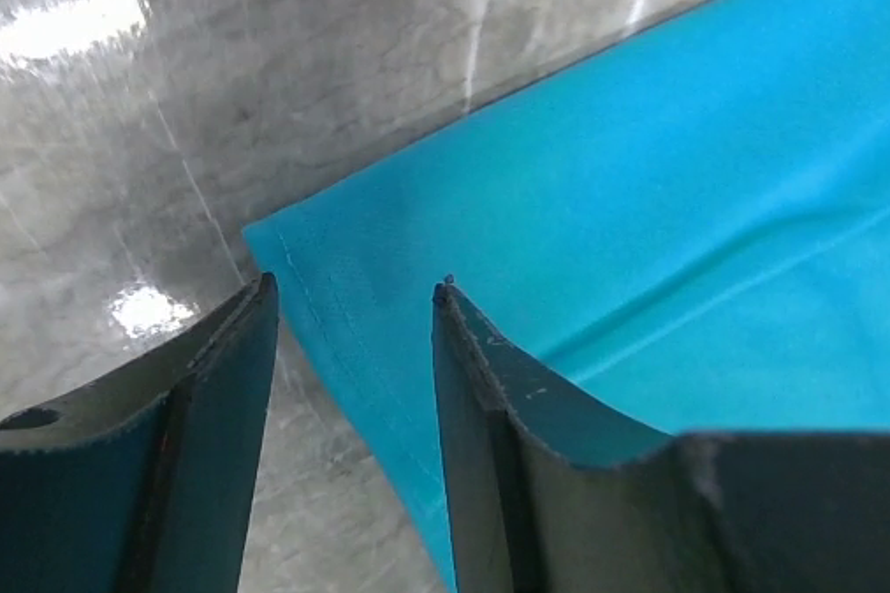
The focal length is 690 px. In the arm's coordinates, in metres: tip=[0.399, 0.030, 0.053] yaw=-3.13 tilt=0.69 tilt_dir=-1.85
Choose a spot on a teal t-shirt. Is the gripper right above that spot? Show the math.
Teal t-shirt: pixel (700, 176)
Going straight down, the gripper lands at: (326, 247)
Error right in the picture ≈ 0.114 m
Error up in the picture ≈ 0.017 m
Picture right, in the arm's axes = (cos(yaw), sin(yaw)) = (cos(-3.13), sin(-3.13)) = (-1.000, -0.012)
Picture up, in the arm's axes = (-sin(yaw), cos(yaw)) = (0.012, -1.000)
Move = error right × picture right + error up × picture up = 0.114 × (-1.000, -0.012) + 0.017 × (0.012, -1.000) = (-0.114, -0.018) m
Goal = tip + move = (0.399, 0.030) + (-0.114, -0.018) = (0.285, 0.012) m
Distance to move = √((-0.114)² + (-0.018)²) = 0.115 m
Lined up (within 0.02 m)? 0.115 ≥ 0.02, so no
